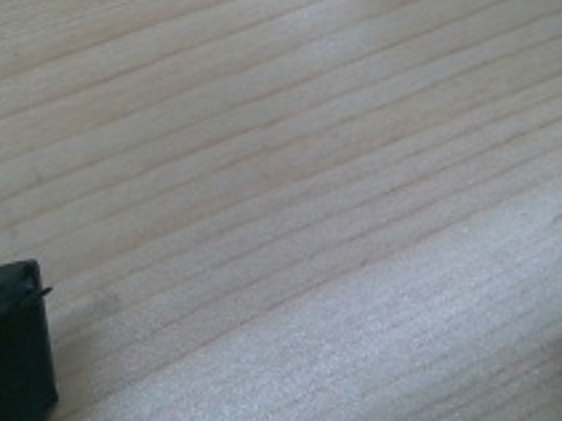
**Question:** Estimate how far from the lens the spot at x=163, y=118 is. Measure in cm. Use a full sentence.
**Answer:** The camera sees the spot at x=163, y=118 at a depth of 12.3 cm.

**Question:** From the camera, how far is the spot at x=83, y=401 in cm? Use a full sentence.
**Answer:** The spot at x=83, y=401 has a depth from the camera of 9.3 cm.

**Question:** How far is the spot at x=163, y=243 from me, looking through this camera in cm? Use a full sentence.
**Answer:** The spot at x=163, y=243 is at a depth of 10.8 cm.

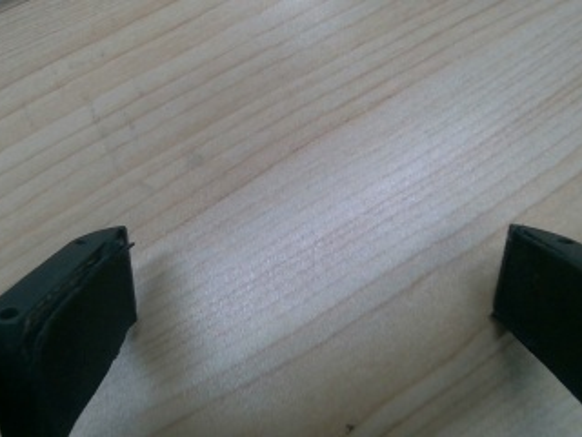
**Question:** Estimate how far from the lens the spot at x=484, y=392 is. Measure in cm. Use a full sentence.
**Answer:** The camera sees the spot at x=484, y=392 at a depth of 9.3 cm.

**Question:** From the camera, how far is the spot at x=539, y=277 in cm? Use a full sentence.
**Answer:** The spot at x=539, y=277 has a depth from the camera of 7.6 cm.

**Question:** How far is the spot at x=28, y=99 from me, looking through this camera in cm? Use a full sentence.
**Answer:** The spot at x=28, y=99 is at a depth of 12.5 cm.

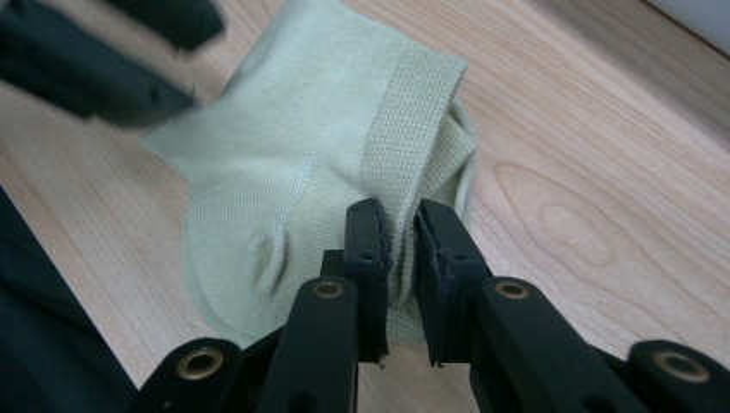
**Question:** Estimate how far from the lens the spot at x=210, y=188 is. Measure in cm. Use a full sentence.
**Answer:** The camera sees the spot at x=210, y=188 at a depth of 11.7 cm.

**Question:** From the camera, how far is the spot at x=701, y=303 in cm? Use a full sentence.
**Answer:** The spot at x=701, y=303 has a depth from the camera of 10.7 cm.

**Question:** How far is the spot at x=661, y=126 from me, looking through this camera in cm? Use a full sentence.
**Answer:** The spot at x=661, y=126 is at a depth of 12.1 cm.

